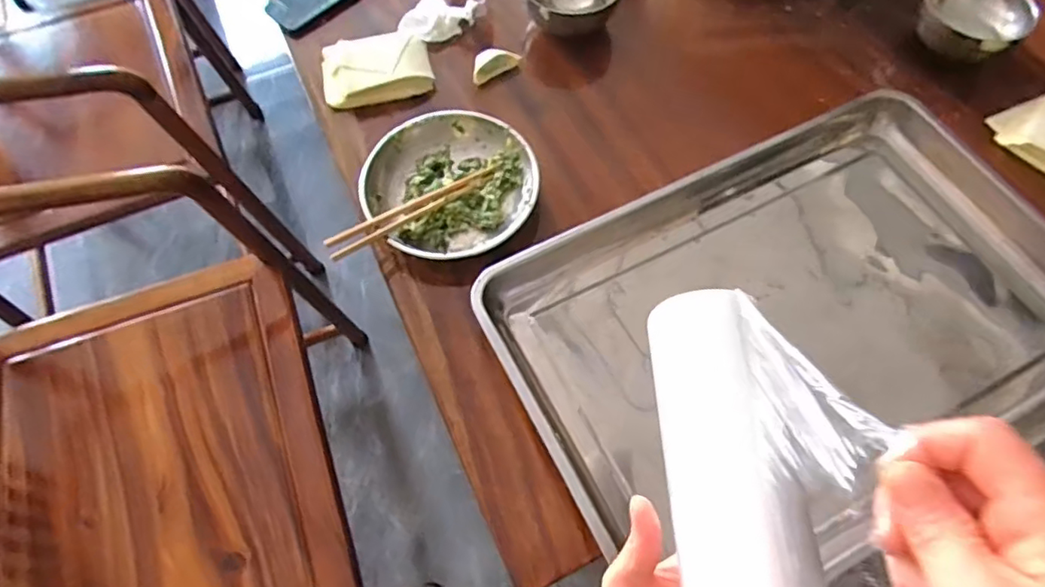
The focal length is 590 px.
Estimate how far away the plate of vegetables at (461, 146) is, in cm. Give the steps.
Edges: (357, 185), (540, 185)
Actual span: about 20.6 cm
Apparent span = 540 - 357 = 183 px
Distance = focal length * actual span / apparent span = 590 * 20.6 / 183 = 66.4 cm
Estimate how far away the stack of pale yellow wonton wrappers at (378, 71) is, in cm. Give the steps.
Edges: (322, 80), (430, 61)
Actual span: about 13.8 cm
Apparent span = sqrt((430 - 322)^2 + (80 - 61)^2) = 110 px
Distance = focal length * actual span / apparent span = 590 * 13.8 / 110 = 74.0 cm
